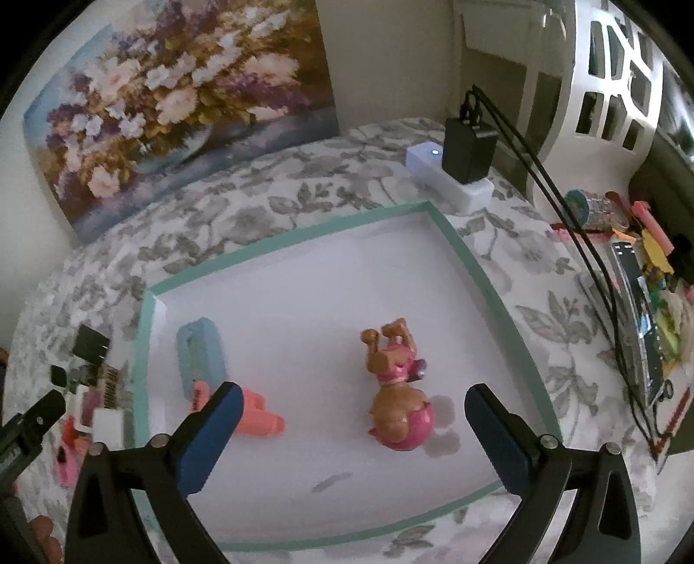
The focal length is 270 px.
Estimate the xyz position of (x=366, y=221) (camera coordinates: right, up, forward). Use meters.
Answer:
(0.013, 0.075, 0.229)

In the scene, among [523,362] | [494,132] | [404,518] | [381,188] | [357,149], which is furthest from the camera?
[357,149]

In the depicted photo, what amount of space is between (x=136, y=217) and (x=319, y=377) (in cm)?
45.1

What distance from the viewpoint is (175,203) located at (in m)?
0.334

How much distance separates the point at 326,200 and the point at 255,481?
0.277 meters

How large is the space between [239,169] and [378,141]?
0.724 feet

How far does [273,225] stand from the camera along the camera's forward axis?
27.0 centimetres

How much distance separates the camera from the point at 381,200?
0.898 ft

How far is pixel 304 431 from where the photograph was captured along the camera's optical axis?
0.536 feet

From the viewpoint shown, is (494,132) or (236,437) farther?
(494,132)

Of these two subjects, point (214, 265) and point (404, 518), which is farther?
point (214, 265)

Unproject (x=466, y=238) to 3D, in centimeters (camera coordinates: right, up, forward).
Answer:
(11.3, 6.6, 23.9)

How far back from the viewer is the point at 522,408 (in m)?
0.153

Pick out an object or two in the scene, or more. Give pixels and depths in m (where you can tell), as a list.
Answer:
- blue-and-pink toy (204, 360): 0.178 m
- teal-rimmed white tray (470, 264): 0.197 m
- black adapter (468, 148): 0.203 m
- flower painting (174, 104)
- white power strip (451, 181): 0.247 m

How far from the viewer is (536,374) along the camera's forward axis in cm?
14.2

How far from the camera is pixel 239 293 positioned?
224 millimetres

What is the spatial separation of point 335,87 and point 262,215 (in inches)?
11.65

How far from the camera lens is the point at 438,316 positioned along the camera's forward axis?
0.197 metres
